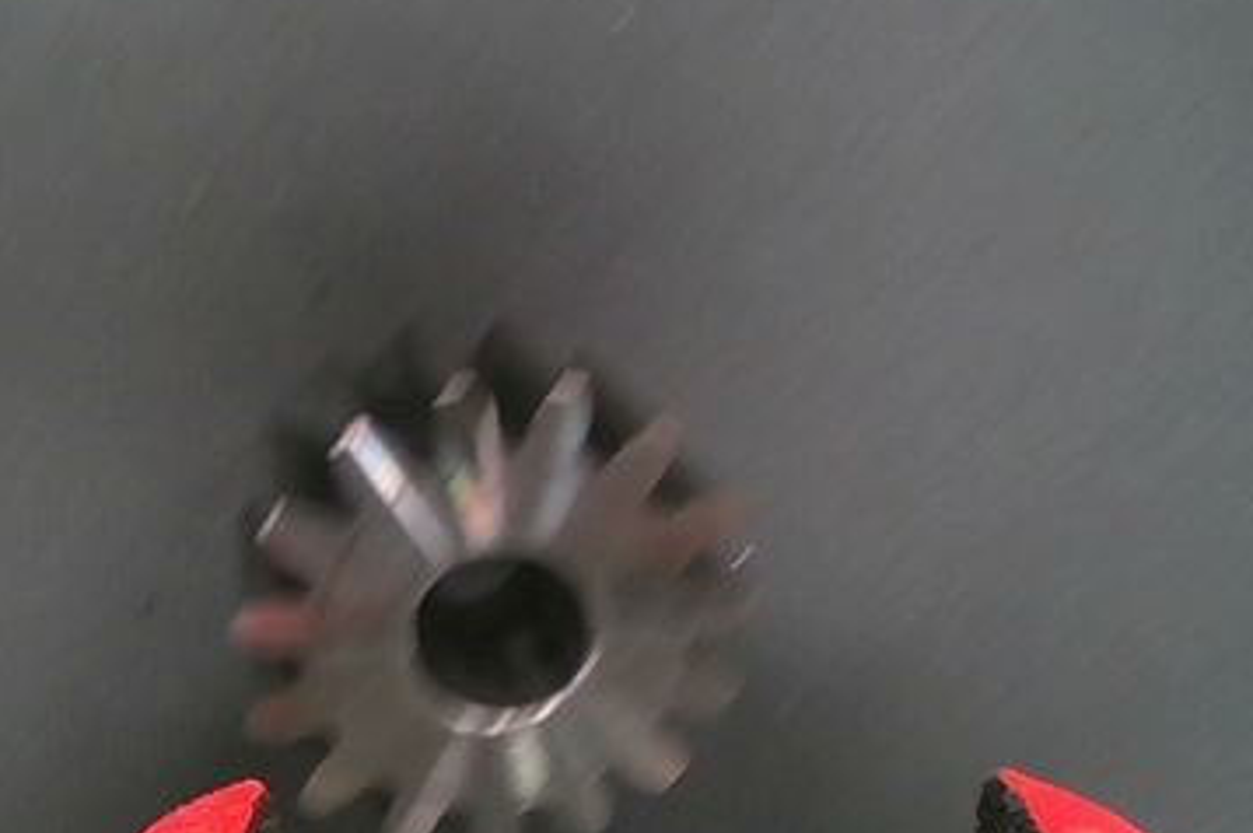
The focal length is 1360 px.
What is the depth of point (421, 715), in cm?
11.0
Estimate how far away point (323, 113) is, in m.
0.116
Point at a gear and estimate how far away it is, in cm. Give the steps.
Pixel: (544, 687)
Opposite edges: (239, 617), (736, 617)
Span in the image = 736 - 239 = 497 px
Actual span ≈ 4.1 cm
Distance = focal length · actual span / span in the image = 1360 · 4.1 / 497 = 11.2 cm
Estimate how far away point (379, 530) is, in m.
0.105
